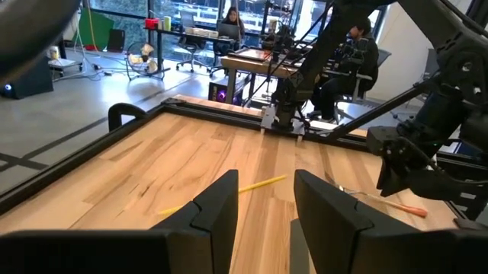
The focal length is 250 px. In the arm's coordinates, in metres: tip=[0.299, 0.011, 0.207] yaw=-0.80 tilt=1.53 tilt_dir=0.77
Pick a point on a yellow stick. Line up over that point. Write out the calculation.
Yellow stick: pixel (273, 180)
Spot straight below the gripper: below the picture
Gap right in the picture ~ 0.066 m
Gap up in the picture ~ 0.348 m
Picture right, in the arm's axes = (cos(yaw), sin(yaw)) = (cos(-0.80), sin(-0.80)) = (0.697, -0.717)
Picture up, in the arm's axes = (-sin(yaw), cos(yaw)) = (0.717, 0.697)
Move = gap right * picture right + gap up * picture up = 0.066 * (0.697, -0.717) + 0.348 * (0.717, 0.697) = (0.296, 0.195) m
New position = tip + move = (0.299, 0.011) + (0.296, 0.195) = (0.595, 0.206) m
Length of the move = sqrt(0.296**2 + 0.195**2) = 0.354 m
Lined up before the move (within 0.02 m)? 0.354 >= 0.02, so no
